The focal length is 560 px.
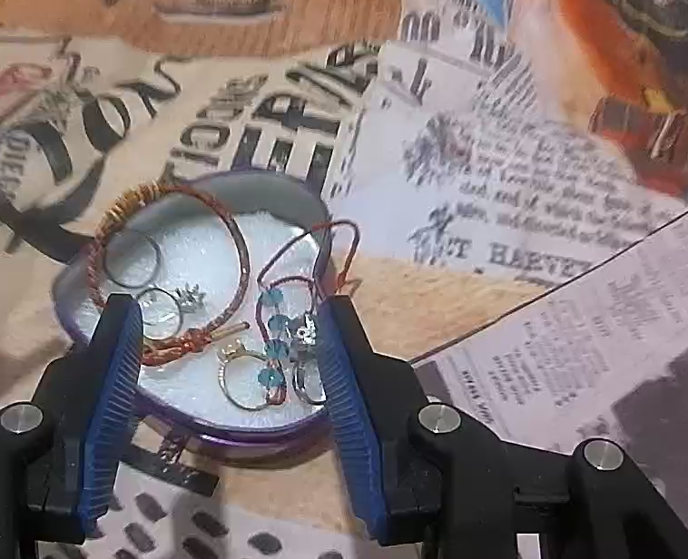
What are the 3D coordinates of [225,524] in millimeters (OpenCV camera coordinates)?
(-34, 80, 166)

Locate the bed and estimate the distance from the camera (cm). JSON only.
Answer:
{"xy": [649, 348], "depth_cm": 20.9}

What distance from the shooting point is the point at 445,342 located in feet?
0.685

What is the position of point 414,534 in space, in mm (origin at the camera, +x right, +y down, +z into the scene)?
(12, 37, 75)

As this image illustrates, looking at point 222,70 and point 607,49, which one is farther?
point 607,49

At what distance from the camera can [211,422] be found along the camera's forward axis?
156 mm

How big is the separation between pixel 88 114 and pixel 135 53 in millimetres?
156

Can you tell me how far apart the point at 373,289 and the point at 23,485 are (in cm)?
16.6

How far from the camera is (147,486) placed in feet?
0.557

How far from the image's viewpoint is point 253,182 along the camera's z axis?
0.204 meters

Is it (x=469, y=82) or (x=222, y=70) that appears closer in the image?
(x=222, y=70)

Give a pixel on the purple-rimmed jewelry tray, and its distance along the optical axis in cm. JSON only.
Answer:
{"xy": [217, 400], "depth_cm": 16.6}

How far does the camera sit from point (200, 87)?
11.37 inches

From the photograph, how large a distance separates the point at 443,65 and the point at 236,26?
7.14 inches

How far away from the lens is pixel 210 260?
195 millimetres

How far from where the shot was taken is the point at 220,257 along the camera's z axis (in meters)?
0.196

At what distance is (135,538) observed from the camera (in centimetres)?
15.8

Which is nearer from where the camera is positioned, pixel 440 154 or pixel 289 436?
pixel 289 436

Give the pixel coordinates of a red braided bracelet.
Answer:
(240,257)

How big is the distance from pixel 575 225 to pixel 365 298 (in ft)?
0.339
